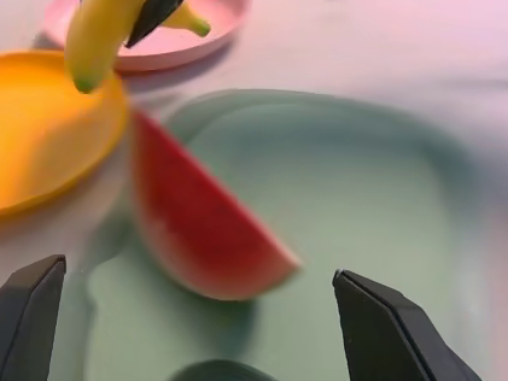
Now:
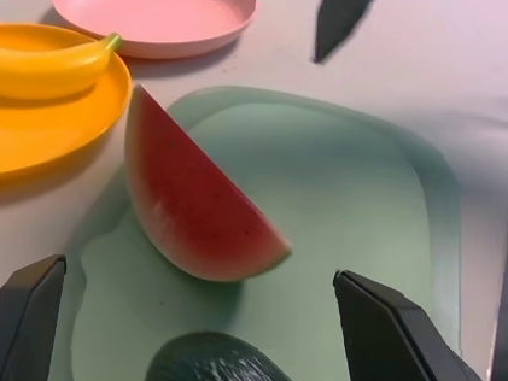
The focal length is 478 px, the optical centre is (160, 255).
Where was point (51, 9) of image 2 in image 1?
[43, 31]
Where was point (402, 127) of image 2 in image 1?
[411, 112]
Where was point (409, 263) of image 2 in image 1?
[429, 259]
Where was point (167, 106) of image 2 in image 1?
[164, 119]
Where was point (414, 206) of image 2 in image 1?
[430, 197]
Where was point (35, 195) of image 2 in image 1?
[39, 226]
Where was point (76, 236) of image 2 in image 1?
[82, 264]
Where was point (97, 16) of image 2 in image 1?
hidden
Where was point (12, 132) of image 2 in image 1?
[13, 163]
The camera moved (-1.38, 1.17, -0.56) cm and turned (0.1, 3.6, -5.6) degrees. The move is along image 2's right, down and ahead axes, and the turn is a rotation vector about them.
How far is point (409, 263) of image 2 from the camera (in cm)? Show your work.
Same point in image 1: (429, 259)
Lens distortion: small
Without the rotation = (429, 259) rotated by (-0.1, -3.6, 5.6) degrees = (389, 284)
Shift in y = 284 - 263 = 21 px
Pixels from centre = 284 - 255 = 29 px
Depth = (focal length · move down - pixels from centre · move ahead) / shift = (478 · 1.17 - 29 · (-0.56)) / 21 = (559.26 - (-16.24)) / 21 = 575.5 / 21 = 27.4 cm
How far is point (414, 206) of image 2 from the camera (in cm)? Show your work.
Same point in image 1: (430, 197)
Lens distortion: small
Without the rotation = (430, 197) rotated by (-0.1, -3.6, 5.6) degrees = (396, 224)
Shift in x = 396 - 414 = -18 px
Pixels from centre = 396 - 160 = 236 px
Depth = (focal length · move right - pixels from centre · move ahead) / shift = (478 · (-1.38) - 236 · (-0.56)) / (-18) = (-659.64 - (-132.16)) / (-18) = -527.48 / (-18) = 29.3 cm
